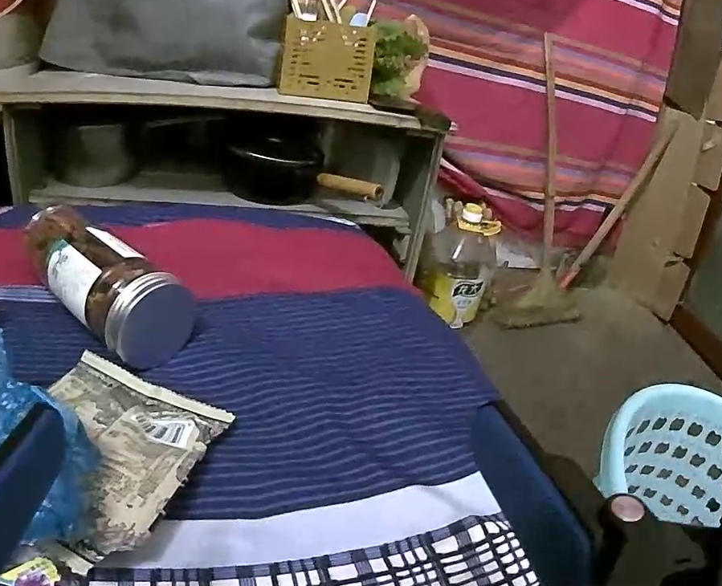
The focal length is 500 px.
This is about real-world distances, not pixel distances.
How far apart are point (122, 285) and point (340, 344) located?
140 mm

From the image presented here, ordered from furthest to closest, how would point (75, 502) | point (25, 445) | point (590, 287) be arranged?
point (590, 287), point (75, 502), point (25, 445)

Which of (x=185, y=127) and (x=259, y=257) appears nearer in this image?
(x=259, y=257)

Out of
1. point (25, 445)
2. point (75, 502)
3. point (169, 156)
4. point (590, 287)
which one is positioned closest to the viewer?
point (25, 445)

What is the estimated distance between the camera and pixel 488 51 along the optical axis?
118.3 centimetres

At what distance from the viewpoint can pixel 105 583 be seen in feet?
0.514

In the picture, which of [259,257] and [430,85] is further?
[430,85]

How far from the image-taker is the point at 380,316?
1.151ft

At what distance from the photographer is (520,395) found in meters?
1.115

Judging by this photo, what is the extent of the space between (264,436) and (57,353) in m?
0.139

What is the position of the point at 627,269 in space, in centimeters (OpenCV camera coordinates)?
(98.5, -6.8, 162.4)

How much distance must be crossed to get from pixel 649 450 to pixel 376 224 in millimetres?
643

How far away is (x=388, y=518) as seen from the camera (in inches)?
8.54

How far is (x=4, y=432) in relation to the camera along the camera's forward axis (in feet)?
0.468

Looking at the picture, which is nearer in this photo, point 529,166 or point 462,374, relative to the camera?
point 462,374

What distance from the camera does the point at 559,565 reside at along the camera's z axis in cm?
7.4

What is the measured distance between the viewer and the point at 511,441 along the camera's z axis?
0.097 meters

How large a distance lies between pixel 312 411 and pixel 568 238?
144.5 centimetres

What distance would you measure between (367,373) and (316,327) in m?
0.051

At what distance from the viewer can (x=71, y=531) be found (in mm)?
135

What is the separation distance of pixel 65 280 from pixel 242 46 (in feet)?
2.004

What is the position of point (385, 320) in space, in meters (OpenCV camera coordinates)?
(0.017, 0.019, 0.348)

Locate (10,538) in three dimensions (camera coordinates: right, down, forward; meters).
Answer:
(-0.063, 0.049, 0.068)
